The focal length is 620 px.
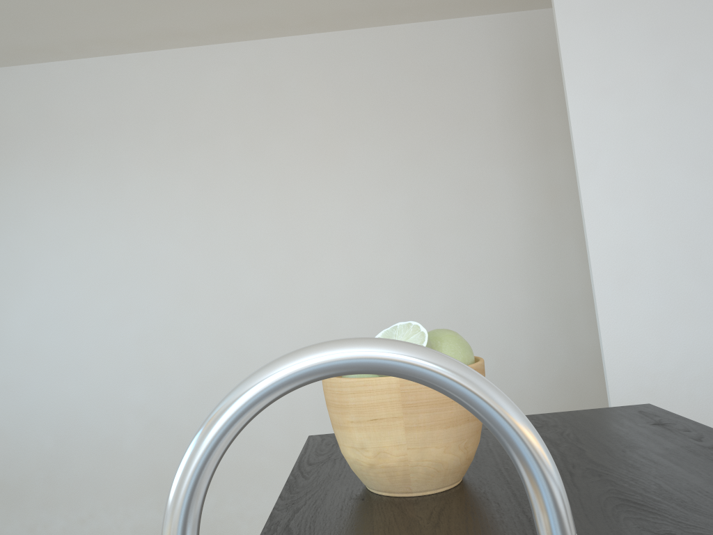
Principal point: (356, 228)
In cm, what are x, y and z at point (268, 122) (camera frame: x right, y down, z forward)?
(-49, -59, 346)

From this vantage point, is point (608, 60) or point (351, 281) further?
point (351, 281)

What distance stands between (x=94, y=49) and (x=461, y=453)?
340 centimetres

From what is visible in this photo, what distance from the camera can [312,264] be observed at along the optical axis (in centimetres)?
336

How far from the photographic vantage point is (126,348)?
11.0 feet

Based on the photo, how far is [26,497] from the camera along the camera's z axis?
3.27m

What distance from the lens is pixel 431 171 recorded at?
134 inches

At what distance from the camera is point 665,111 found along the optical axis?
79.6 inches

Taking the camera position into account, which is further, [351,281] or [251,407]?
[351,281]

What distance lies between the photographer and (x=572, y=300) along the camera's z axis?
130 inches

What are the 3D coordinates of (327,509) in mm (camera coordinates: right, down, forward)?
(-32, 315, 691)

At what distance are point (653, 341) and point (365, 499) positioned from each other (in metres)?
1.54

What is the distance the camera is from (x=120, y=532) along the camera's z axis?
3.24 m

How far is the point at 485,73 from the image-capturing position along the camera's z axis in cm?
345

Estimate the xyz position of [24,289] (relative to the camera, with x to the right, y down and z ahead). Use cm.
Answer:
(-183, 34, 340)

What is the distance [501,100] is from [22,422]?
314 cm

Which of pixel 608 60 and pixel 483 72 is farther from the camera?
pixel 483 72

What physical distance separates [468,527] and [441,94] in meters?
3.05

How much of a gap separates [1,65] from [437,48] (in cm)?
249

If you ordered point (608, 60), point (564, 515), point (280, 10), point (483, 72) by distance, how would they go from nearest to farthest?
point (564, 515), point (608, 60), point (280, 10), point (483, 72)

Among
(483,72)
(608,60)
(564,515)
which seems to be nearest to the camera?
(564,515)

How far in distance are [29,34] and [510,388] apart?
3.11 metres

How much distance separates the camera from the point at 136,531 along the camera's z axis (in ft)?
10.6
